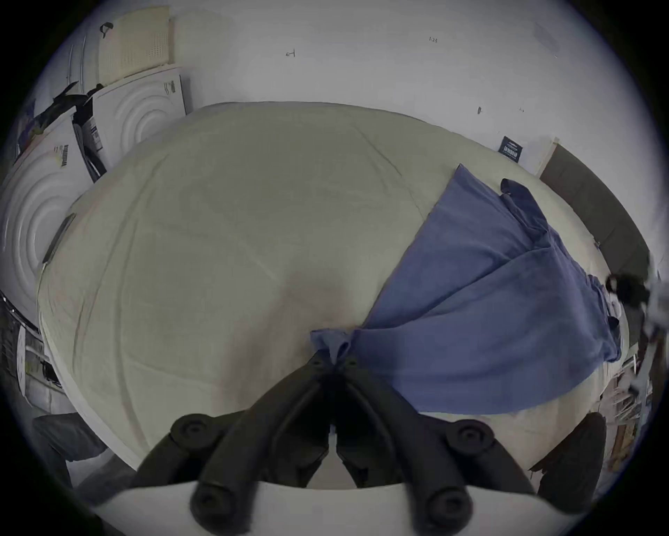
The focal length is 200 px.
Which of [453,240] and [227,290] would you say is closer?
[227,290]

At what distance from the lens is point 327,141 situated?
0.31 m

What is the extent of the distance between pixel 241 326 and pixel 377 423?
0.10 meters

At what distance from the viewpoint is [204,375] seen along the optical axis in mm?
98

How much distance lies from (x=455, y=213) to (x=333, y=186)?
6.29 inches

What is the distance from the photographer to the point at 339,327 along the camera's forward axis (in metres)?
0.13

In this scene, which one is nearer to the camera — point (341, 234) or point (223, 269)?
point (223, 269)

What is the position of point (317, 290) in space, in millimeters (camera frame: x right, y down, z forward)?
(-12, 16, 142)

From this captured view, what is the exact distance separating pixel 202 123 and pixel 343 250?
70.1 cm

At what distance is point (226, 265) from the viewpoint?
0.478 feet

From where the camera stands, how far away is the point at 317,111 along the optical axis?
518 millimetres

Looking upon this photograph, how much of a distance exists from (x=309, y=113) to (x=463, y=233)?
564mm

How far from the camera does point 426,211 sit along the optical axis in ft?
0.70

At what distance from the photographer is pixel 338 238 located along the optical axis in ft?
0.56

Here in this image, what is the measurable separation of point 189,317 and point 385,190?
9.51 inches

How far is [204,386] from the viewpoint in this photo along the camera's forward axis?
94 millimetres

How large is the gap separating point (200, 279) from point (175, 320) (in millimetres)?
39

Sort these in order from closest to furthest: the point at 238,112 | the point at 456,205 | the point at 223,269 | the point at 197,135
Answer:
the point at 223,269
the point at 456,205
the point at 197,135
the point at 238,112

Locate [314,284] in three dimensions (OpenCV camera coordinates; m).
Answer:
(-0.015, 0.012, 0.144)

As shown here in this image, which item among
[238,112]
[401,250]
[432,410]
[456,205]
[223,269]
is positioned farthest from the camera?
[238,112]

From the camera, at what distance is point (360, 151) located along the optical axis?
29.6cm

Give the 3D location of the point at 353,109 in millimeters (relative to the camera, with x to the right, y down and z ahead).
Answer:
(73, -632, 619)
